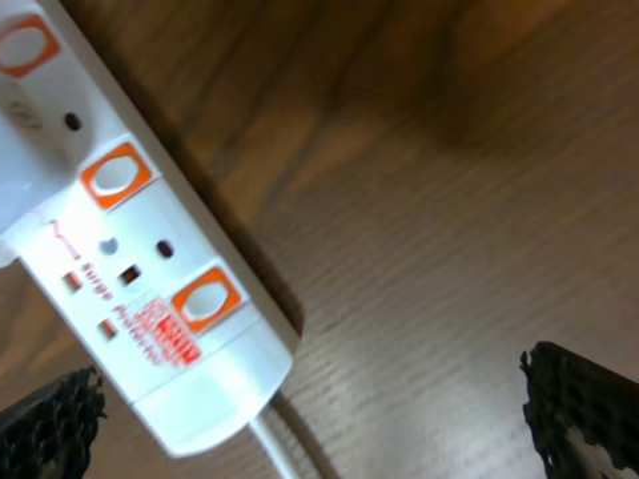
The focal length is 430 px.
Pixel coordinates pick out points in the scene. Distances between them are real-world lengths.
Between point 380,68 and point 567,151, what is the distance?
6.8 cm

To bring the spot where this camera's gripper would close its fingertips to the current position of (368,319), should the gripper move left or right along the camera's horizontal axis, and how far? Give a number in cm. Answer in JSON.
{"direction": "right", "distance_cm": 2.4}

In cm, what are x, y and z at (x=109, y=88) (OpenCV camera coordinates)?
(-7.7, -5.5, 15.3)

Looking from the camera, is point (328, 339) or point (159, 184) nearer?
point (159, 184)

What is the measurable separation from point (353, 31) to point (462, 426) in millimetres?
153

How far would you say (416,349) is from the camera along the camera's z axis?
168 millimetres

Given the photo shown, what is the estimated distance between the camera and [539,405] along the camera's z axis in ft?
0.27

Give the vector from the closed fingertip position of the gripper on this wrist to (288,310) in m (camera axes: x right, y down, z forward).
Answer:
(-0.007, -0.006, 0.078)

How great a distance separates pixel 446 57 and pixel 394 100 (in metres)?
0.02

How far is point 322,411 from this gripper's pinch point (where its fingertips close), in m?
0.09

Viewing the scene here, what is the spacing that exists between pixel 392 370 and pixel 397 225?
0.190 ft

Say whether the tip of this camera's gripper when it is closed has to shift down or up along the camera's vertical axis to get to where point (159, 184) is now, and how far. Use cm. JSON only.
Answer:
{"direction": "up", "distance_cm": 5.4}

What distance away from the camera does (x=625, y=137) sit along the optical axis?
0.14m

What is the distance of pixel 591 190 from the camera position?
0.487 ft

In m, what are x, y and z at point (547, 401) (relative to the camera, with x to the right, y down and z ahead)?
(0.041, 0.029, 0.081)

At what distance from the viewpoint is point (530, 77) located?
14.4 centimetres

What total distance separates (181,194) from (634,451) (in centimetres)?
13.9

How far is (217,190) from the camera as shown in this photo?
16.7 centimetres

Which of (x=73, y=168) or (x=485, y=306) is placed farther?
(x=485, y=306)

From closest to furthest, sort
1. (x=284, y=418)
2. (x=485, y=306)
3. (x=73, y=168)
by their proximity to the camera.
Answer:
(x=73, y=168) < (x=485, y=306) < (x=284, y=418)

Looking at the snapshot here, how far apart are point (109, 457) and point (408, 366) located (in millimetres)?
149

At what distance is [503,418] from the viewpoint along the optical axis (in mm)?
169

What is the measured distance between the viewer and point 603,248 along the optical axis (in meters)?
0.15

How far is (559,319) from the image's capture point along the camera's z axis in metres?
0.16

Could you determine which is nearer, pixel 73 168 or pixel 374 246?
pixel 73 168

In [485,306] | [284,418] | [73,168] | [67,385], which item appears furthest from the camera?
[284,418]

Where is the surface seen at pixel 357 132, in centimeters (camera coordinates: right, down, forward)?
(1.3, -3.8, 15.5)
